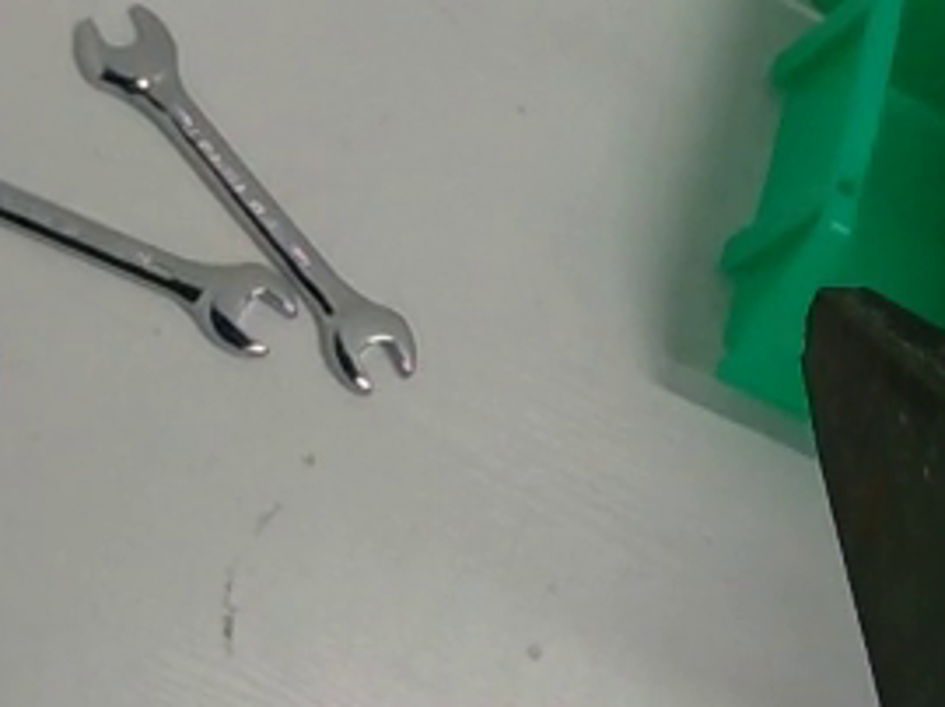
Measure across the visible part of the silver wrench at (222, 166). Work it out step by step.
True span ≈ 12.8 cm
Opposite edges: (123, 47), (372, 345)
Span in pixels = √((372 − 123)² + (345 − 47)²) = 388 px
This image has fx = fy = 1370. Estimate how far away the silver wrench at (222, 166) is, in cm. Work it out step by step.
Distance from the camera = focal length × true span / span in pixels = 1370 × 12.8 / 388 = 45.2 cm
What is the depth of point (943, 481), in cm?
11.0
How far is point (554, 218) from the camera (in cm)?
48.6
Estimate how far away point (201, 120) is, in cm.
45.1
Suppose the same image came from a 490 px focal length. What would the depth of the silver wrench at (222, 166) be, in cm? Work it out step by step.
Distance from the camera = focal length × true span / span in pixels = 490 × 12.8 / 388 = 16.2 cm
